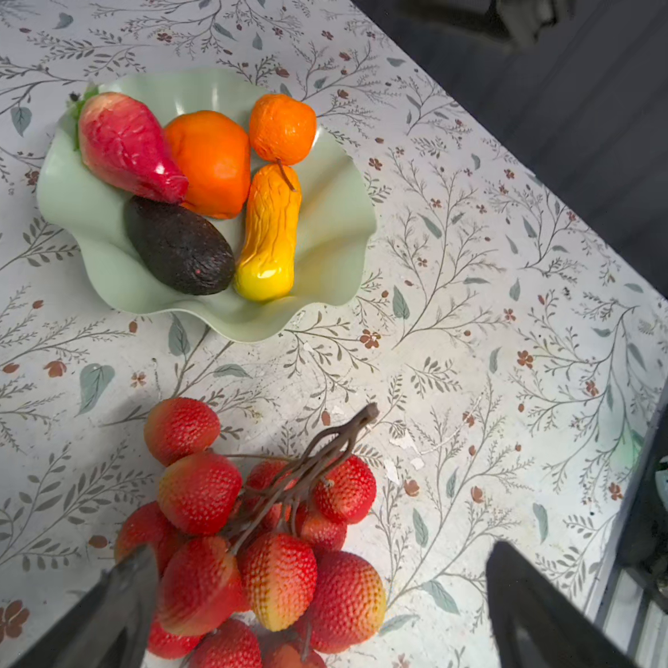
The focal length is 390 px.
Comparing the orange at [207, 139] with the wrinkled yellow-orange gourd, which one lies closer to the fingertips of the gripper?
a) the wrinkled yellow-orange gourd b) the orange
a) the wrinkled yellow-orange gourd
Would you say the avocado or the fruit bowl at [81, 204] is farther from the gripper's fingertips?
a) the fruit bowl b) the avocado
a) the fruit bowl
